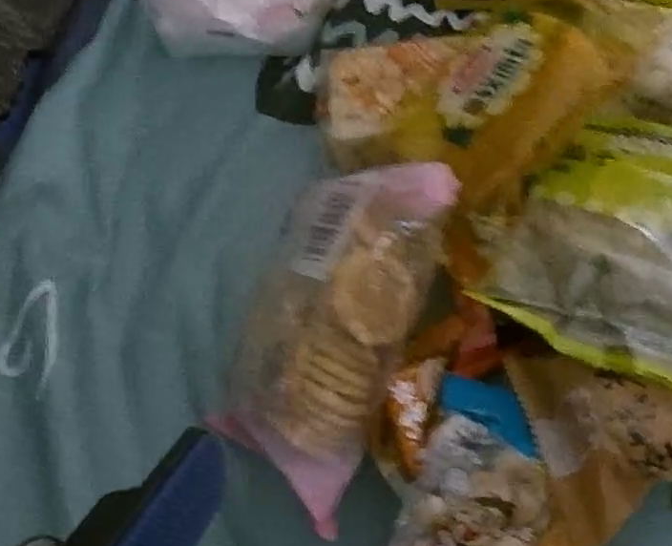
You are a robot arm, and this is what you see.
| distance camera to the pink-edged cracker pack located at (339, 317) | 6.2 inches |
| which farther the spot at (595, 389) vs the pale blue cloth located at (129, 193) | the pale blue cloth located at (129, 193) |
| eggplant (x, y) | not in the image |
